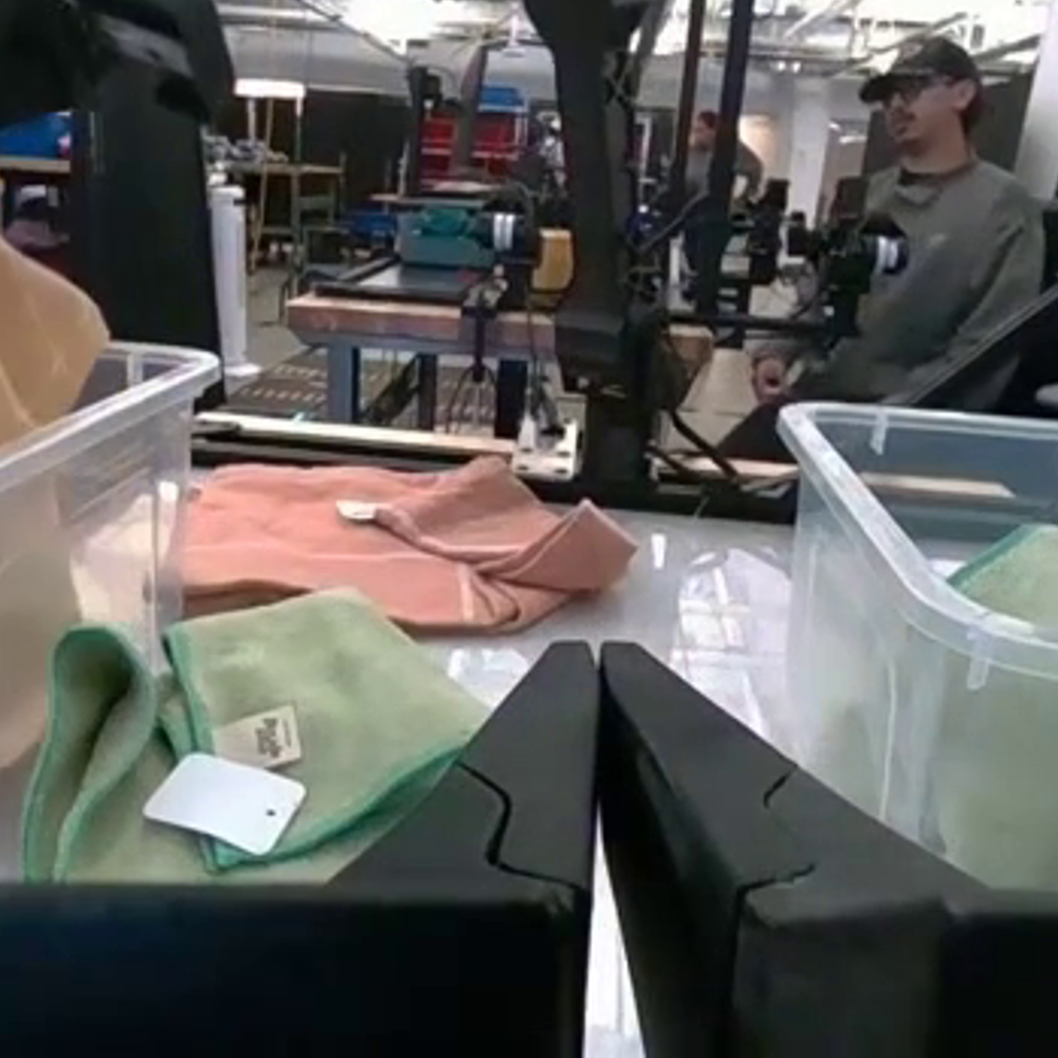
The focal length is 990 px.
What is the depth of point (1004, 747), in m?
0.26
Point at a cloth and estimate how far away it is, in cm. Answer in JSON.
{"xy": [450, 544], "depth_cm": 63.9}
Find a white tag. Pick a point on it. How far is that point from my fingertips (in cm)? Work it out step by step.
Where the fingertips would meet: pixel (604, 694), depth ~ 11.0 cm
White tag: pixel (219, 798), depth ~ 35.7 cm
Ahead = object depth - fingertip depth = 35.7 - 11.0 = 24.7 cm
Right of the fingertips ~ -11.7 cm
Down from the fingertips ~ 8.2 cm
Straight-line distance = sqrt(ahead**2 + right**2 + down**2) = sqrt(24.7**2 + (-11.7)**2 + 8.2**2) = 28.5 cm
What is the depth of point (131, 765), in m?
0.36
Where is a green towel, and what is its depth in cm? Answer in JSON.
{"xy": [307, 653], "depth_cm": 43.0}
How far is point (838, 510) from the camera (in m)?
0.33
